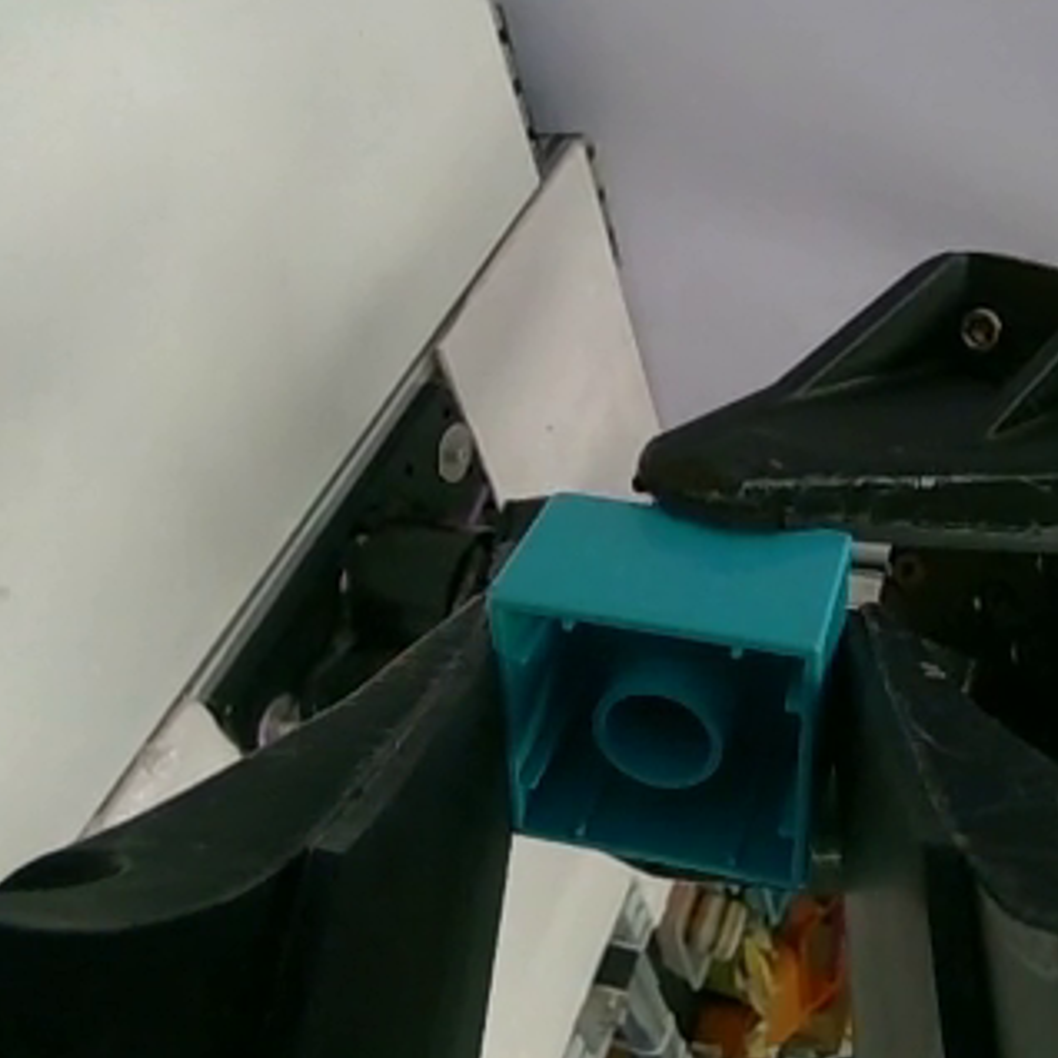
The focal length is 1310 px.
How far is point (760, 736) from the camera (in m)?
0.13
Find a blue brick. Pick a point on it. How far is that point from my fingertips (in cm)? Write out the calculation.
Where the fingertips would meet: pixel (671, 625), depth ≈ 14.9 cm
Blue brick: pixel (660, 640), depth ≈ 12.6 cm
Forward = object depth - fingertip depth = 12.6 - 14.9 = -2.3 cm
Right of the fingertips ≈ 0.0 cm
Down from the fingertips ≈ -0.1 cm
Straight-line distance = sqrt(forward^2 + right^2 + down^2) = sqrt((-2.3)^2 + 0.0^2 + (-0.1)^2) = 2.3 cm
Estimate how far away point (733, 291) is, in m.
0.81
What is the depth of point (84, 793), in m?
0.45
